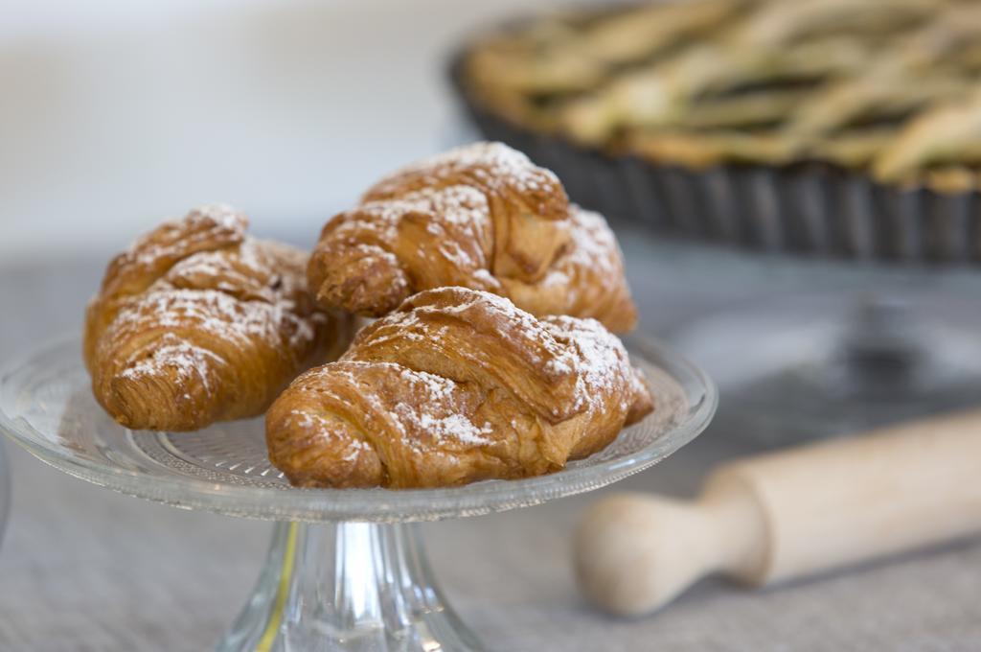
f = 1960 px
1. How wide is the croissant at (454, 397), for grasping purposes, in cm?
around 6 cm
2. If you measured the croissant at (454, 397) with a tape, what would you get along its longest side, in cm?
around 12 cm
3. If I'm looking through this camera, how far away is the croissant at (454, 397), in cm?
around 60 cm
